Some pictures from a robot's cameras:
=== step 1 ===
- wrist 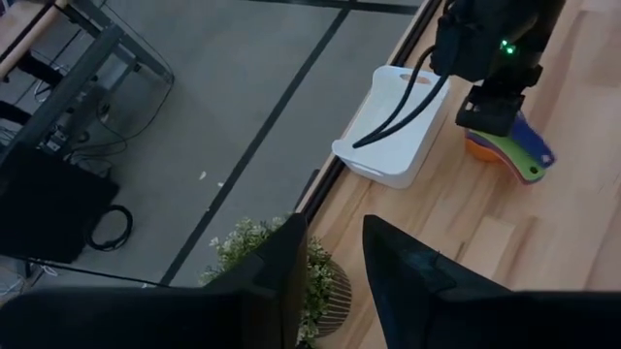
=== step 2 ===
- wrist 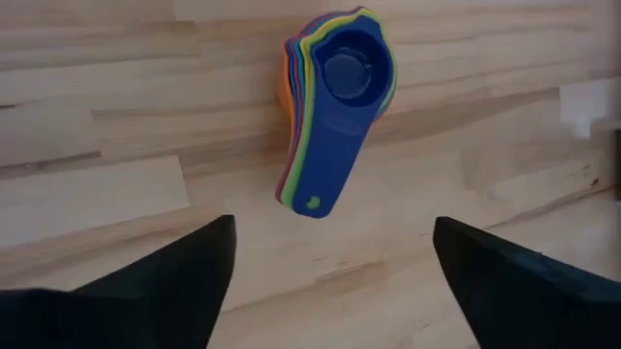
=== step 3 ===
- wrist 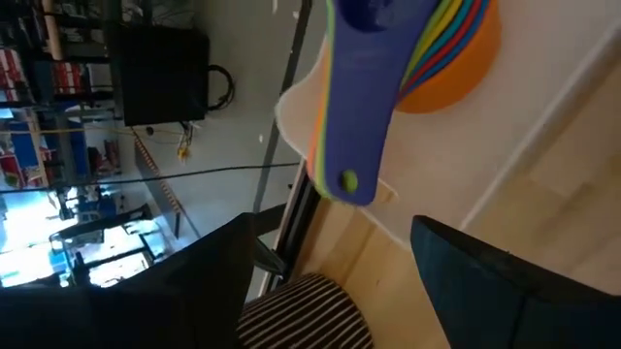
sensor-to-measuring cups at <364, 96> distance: 0.14 m
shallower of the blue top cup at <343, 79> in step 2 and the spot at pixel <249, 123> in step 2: The blue top cup at <343, 79> in step 2
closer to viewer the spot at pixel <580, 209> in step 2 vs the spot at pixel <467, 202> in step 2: The spot at pixel <467, 202> in step 2
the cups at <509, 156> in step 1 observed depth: 0.43 m
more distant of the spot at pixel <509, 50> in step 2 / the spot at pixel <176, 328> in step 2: The spot at pixel <509, 50> in step 2
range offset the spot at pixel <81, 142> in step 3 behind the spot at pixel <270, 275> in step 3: 4.07 m
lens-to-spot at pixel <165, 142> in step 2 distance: 0.24 m
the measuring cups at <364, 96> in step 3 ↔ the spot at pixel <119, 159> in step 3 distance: 5.50 m
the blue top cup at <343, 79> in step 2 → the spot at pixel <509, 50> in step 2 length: 0.24 m
